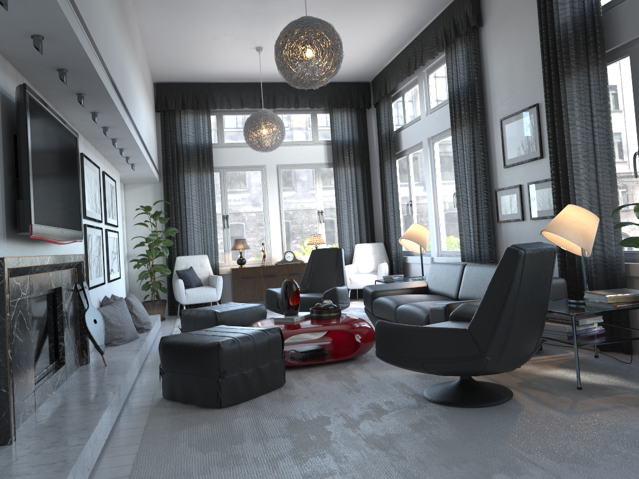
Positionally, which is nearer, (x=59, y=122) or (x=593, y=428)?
(x=593, y=428)

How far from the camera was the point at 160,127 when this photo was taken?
7931 mm

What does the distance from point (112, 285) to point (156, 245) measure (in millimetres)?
1426

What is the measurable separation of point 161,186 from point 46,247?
4.73 meters

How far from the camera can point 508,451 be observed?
87.4 inches

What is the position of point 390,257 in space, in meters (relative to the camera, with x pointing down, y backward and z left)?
(0.60, -8.16, -1.05)

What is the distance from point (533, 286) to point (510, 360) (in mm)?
392

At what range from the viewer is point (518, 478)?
76.7 inches

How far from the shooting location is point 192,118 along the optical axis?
7.89 metres

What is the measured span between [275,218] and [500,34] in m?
4.23

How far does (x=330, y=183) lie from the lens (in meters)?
8.45

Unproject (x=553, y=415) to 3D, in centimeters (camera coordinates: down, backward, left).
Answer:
(93, -260, -110)

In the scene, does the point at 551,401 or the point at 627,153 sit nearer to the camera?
the point at 551,401

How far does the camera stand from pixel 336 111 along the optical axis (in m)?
8.37

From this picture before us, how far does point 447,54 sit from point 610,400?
4.20 meters

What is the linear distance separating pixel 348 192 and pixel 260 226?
1.42 metres

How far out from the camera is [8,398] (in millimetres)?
2264

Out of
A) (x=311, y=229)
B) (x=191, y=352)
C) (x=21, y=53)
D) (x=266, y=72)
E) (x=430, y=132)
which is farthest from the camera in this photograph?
(x=311, y=229)

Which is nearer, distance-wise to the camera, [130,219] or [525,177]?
[525,177]

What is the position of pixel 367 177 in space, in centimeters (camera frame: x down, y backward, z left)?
(-61, -848, -73)

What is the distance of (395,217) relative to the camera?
307 inches

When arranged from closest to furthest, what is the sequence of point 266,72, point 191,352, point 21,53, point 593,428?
point 593,428 → point 21,53 → point 191,352 → point 266,72

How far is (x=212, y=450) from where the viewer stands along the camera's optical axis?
246 cm
